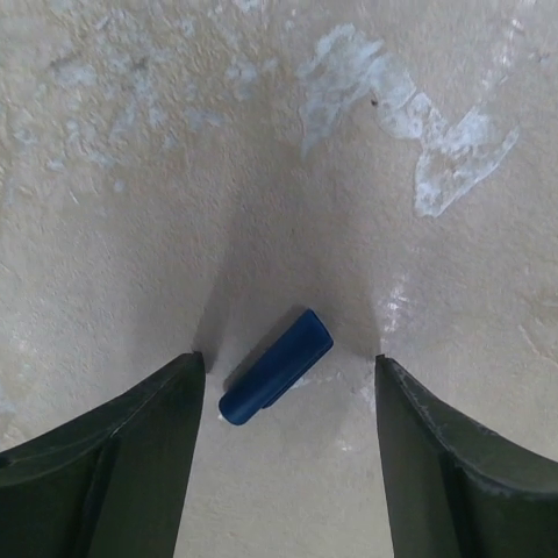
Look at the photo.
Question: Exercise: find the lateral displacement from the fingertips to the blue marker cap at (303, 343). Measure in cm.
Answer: 0.5 right

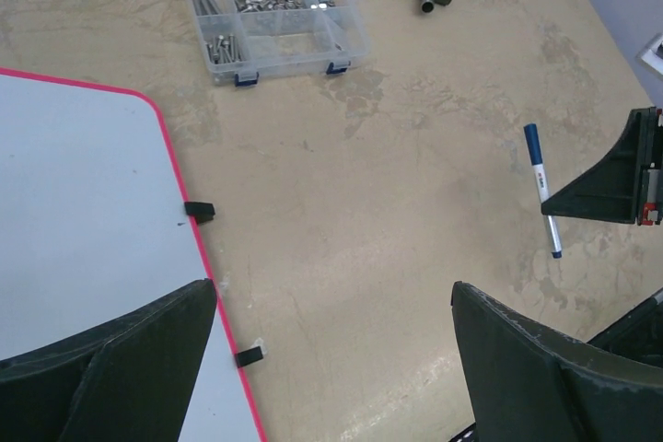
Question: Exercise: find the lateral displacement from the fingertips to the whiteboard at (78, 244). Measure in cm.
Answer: 20.2 left

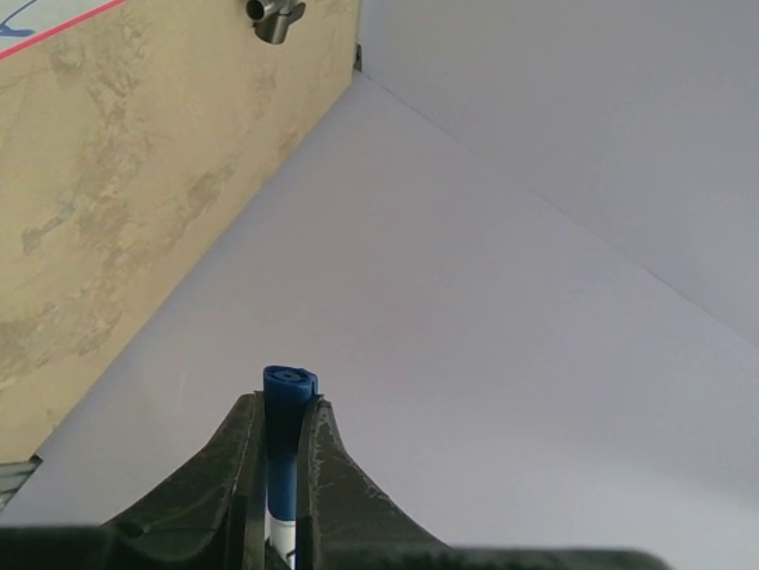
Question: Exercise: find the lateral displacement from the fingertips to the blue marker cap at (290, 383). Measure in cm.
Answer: 0.2 right

